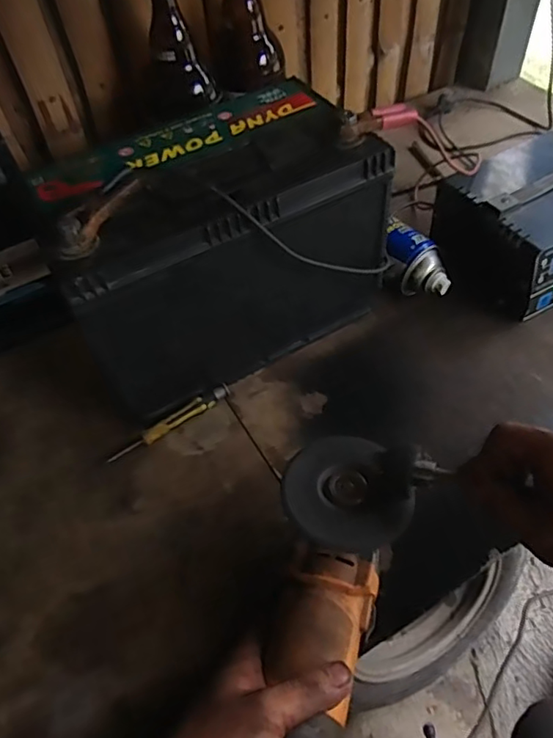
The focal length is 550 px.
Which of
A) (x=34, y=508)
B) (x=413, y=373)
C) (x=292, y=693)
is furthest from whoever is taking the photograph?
(x=413, y=373)

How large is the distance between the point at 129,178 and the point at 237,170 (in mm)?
91

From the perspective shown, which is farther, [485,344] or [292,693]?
[485,344]

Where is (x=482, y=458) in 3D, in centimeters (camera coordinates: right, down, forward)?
(13.3, 5.8, 35.3)

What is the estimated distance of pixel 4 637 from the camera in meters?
0.443

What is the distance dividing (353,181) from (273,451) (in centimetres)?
25.7

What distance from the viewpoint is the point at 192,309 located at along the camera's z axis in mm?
494

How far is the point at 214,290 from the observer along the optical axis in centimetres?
49.4

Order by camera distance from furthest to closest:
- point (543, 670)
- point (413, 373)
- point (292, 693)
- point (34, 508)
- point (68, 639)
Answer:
point (543, 670) > point (413, 373) > point (34, 508) > point (68, 639) > point (292, 693)

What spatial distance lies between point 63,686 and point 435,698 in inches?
42.60

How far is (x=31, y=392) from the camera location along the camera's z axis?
0.589m

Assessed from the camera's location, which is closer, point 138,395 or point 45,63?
point 138,395

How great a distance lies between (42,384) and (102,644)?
281 millimetres

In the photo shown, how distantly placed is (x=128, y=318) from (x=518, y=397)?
38.1 centimetres

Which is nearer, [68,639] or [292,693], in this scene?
[292,693]

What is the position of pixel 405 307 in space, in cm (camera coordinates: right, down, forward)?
(14.7, -7.0, 62.0)

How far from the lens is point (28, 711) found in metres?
0.407

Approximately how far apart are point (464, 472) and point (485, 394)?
20.7cm

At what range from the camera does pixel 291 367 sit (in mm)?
588

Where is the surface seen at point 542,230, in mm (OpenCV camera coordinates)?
(266, -138, 547)

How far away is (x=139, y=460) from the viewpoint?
53.2 centimetres

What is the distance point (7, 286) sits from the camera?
1.924 ft

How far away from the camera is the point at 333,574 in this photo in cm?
38.5
